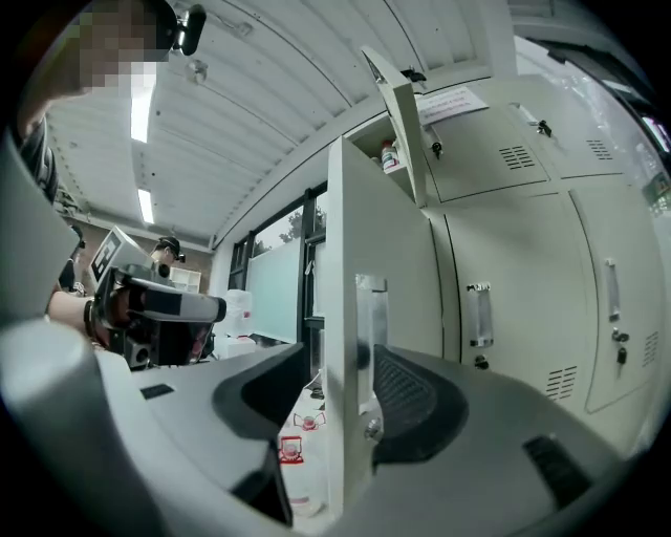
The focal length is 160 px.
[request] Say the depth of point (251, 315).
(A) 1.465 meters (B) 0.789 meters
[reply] (A) 1.465 meters
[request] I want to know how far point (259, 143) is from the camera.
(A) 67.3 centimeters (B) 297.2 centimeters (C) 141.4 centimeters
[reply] (C) 141.4 centimeters
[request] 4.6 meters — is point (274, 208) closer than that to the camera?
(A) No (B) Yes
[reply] (B) Yes
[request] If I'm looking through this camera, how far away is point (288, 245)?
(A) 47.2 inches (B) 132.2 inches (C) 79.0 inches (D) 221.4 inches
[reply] (C) 79.0 inches
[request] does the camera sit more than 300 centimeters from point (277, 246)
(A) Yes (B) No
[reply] (B) No
